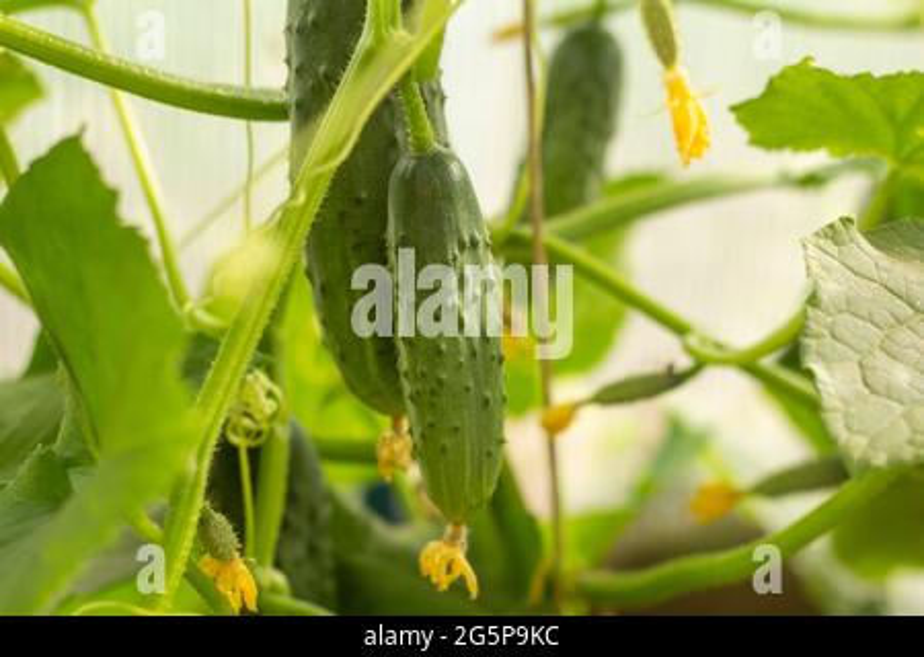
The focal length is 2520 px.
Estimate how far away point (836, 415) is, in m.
0.621
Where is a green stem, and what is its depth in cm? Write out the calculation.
Pixel: (688, 194)
Opposite edges: (549, 222), (865, 161)
Apparent size = √((865 − 549)² + (222 − 161)²) = 322 px
Real size ≈ 12.0 cm
Depth = focal length × real size / apparent size = 2520 × 12.0 / 322 = 93.9 cm
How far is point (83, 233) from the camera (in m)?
0.603
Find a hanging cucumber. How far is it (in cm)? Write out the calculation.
Pixel: (442, 354)
Opposite edges: (409, 83), (471, 592)
Apparent size = √((471 − 409)² + (592 − 83)²) = 513 px
Real size ≈ 14.3 cm
Depth = focal length × real size / apparent size = 2520 × 14.3 / 513 = 70.2 cm
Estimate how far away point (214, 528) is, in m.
0.676
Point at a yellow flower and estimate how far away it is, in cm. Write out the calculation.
Pixel: (686, 116)
Opposite edges: (674, 66), (697, 159)
Apparent size = √((697 − 674)² + (159 − 66)²) = 96 px
Real size ≈ 2.6 cm
Depth = focal length × real size / apparent size = 2520 × 2.6 / 96 = 68.2 cm
